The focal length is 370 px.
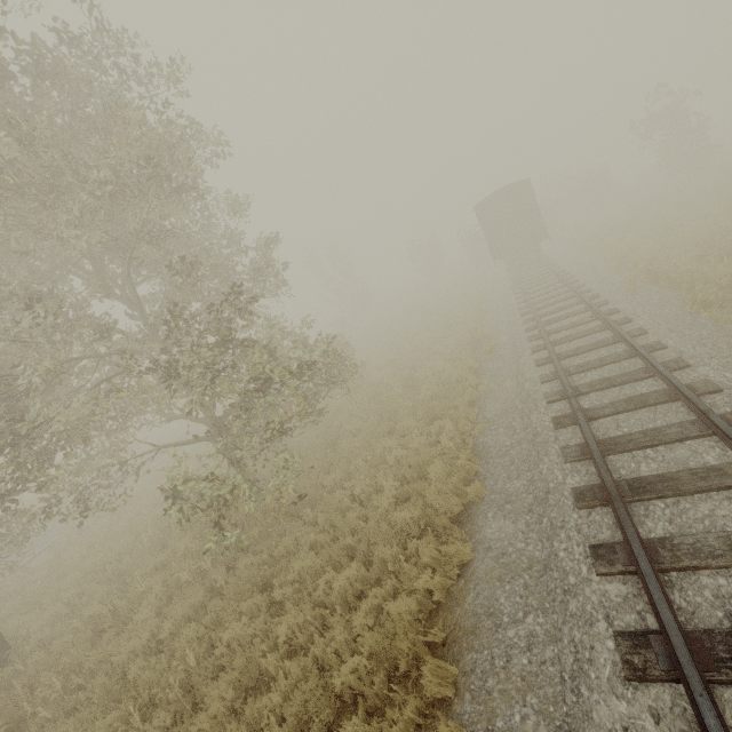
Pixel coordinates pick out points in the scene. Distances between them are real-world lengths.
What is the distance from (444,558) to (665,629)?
2.66 meters

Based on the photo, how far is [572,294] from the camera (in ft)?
44.5

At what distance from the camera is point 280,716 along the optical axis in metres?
4.95

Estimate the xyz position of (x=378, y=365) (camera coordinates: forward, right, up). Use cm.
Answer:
(1847, 61, 3)

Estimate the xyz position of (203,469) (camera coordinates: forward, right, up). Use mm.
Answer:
(15781, -7028, -4463)

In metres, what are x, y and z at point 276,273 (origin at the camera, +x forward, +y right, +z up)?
(12.15, -2.98, 3.06)

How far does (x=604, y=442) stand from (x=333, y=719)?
5502 mm

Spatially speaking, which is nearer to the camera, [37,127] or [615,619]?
[615,619]

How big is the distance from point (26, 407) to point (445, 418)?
1023 centimetres

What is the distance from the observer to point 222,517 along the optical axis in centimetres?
747

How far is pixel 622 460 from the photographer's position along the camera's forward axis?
5441 mm

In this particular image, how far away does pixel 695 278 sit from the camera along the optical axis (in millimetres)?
10172

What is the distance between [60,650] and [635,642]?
11496mm

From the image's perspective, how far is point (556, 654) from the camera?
3.74 metres

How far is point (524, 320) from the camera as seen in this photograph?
13.4 m

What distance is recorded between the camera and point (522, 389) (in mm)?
9031

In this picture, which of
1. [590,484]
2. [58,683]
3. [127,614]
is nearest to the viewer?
[590,484]

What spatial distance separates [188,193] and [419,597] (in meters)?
9.21

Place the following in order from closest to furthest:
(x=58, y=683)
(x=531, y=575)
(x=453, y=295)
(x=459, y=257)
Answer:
(x=531, y=575), (x=58, y=683), (x=453, y=295), (x=459, y=257)

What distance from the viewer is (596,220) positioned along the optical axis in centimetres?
2880

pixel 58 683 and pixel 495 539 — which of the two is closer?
pixel 495 539

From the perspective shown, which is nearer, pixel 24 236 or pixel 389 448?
pixel 24 236
